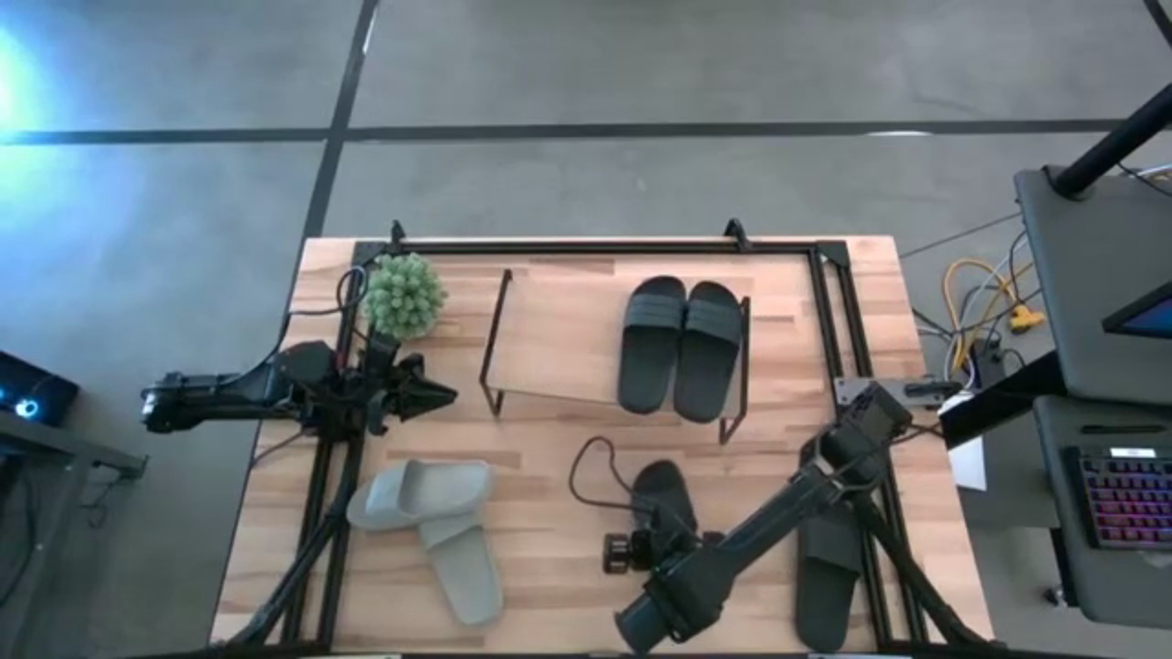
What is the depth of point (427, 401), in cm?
84.6
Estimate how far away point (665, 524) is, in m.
0.801
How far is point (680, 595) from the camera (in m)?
0.659
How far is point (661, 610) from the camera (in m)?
0.705
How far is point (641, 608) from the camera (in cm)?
72.1
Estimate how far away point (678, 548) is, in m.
0.792
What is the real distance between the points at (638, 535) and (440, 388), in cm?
36.2
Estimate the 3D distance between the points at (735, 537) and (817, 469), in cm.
12.0
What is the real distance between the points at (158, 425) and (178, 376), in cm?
10.4
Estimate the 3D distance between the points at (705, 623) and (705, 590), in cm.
3.8
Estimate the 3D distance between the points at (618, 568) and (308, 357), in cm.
51.0
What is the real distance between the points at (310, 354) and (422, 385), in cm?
16.4
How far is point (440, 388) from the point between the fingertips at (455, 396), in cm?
2.6
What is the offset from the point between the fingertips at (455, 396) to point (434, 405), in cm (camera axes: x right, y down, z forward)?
-2.6, 1.2, -1.5
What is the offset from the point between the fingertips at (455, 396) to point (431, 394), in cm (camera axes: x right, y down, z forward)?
-3.0, -0.5, -2.1
